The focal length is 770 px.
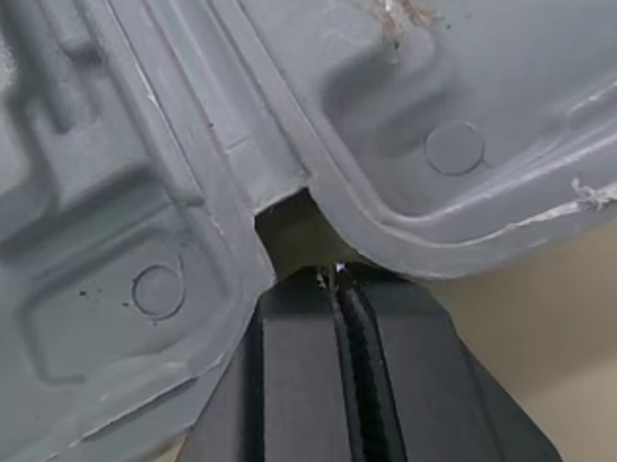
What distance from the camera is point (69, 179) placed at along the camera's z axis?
4.25 inches

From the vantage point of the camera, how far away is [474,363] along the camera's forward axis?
0.252ft

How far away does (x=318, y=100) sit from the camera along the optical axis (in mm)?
97

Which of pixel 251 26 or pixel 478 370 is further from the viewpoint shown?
pixel 251 26

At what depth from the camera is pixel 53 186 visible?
10.7cm

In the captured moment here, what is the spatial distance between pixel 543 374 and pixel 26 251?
81 millimetres

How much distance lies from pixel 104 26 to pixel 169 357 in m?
0.046

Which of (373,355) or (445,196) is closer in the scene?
(373,355)

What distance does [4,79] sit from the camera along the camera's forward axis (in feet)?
0.352

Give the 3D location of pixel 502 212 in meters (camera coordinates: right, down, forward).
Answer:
(0.022, -0.002, 0.088)

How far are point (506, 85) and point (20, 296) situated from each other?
0.256 feet

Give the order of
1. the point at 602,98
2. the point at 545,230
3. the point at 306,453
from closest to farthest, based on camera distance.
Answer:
1. the point at 306,453
2. the point at 545,230
3. the point at 602,98

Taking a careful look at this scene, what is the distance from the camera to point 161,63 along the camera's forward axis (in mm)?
100

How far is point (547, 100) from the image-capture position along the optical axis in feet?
0.353

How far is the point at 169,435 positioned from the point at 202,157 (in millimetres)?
34

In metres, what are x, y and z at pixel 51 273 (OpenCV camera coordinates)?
(-0.039, 0.006, 0.114)

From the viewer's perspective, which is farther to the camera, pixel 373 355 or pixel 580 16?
pixel 580 16

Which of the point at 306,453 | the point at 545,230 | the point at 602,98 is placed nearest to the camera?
the point at 306,453

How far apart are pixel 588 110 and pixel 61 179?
0.242ft

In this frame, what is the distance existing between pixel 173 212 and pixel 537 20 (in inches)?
2.34

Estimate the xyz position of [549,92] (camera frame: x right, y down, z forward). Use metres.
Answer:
(0.033, -0.019, 0.108)

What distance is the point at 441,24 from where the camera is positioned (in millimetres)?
112

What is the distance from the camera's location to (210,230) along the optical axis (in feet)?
0.305
